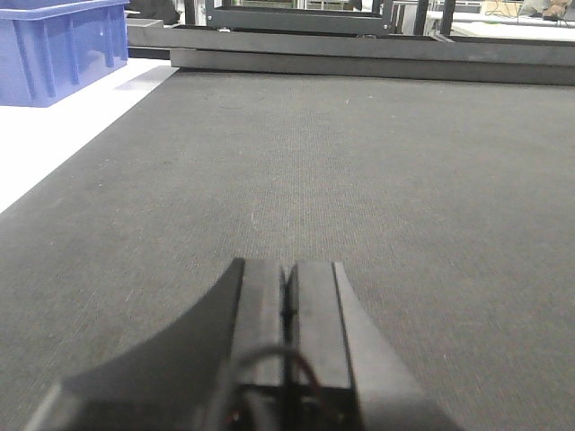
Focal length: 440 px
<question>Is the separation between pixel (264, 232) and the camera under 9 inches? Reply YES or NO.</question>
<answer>NO</answer>
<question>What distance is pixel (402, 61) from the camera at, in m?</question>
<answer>~1.006 meters</answer>
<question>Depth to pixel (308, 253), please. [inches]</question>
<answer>~14.3 inches</answer>
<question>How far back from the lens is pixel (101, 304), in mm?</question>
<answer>~301 millimeters</answer>
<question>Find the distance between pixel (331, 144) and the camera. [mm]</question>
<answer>~613 millimeters</answer>
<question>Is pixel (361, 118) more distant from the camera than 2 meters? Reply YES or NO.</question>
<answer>NO</answer>
